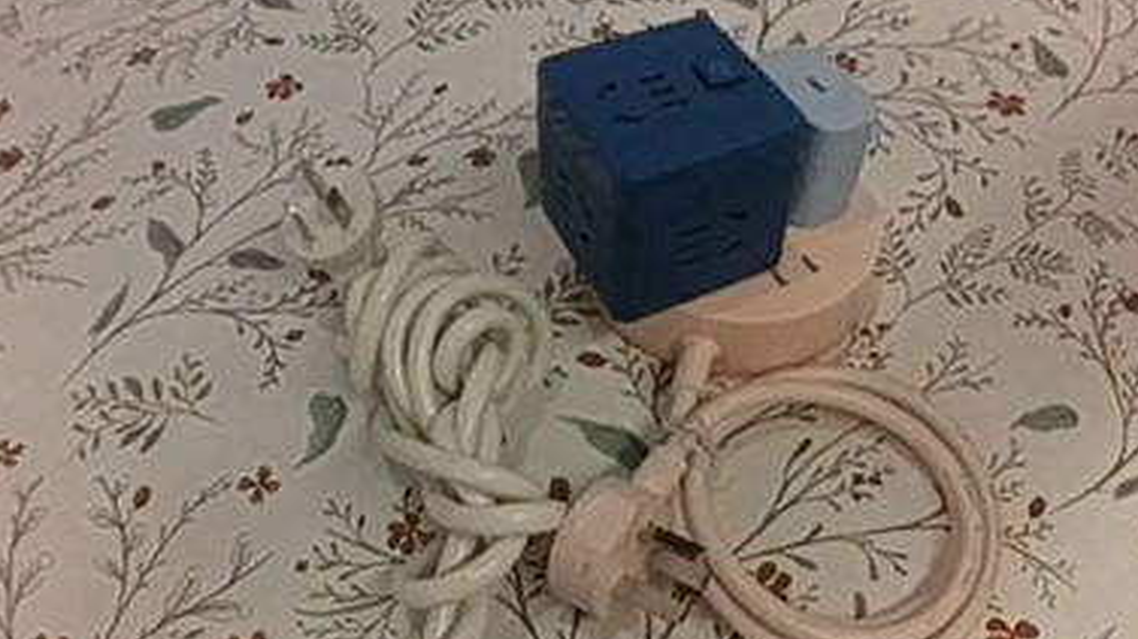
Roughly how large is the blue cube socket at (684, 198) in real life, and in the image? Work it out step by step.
Real size ≈ 7.9 cm
Opposite edges: (641, 35), (710, 292)
Size in the image = √((710 - 641)² + (292 - 35)²) = 266 px
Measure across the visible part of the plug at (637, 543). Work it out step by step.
Real size ≈ 3.3 cm
Opposite edges: (602, 615), (659, 501)
Size in the image = √((659 - 602)² + (615 - 501)²) = 127 px
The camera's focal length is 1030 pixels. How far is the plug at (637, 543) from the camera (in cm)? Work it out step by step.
Depth = focal length × real size / size in the image = 1030 × 3.3 / 127 = 26.8 cm
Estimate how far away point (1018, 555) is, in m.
0.290
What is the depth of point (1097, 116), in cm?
42.7
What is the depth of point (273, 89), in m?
0.419
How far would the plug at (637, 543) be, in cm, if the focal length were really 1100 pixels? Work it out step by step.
Depth = focal length × real size / size in the image = 1100 × 3.3 / 127 = 28.6 cm
